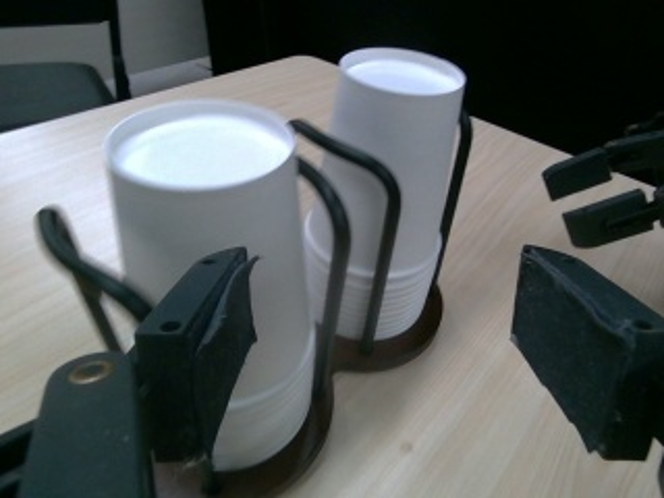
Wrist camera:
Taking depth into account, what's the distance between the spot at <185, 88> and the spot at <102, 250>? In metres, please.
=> 0.293 m
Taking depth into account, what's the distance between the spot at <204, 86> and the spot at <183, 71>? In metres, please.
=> 1.386 m
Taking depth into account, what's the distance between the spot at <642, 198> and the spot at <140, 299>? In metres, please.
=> 0.239 m
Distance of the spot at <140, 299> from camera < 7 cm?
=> no
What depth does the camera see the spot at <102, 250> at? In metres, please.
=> 0.313 m
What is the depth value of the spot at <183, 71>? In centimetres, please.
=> 176.4 cm
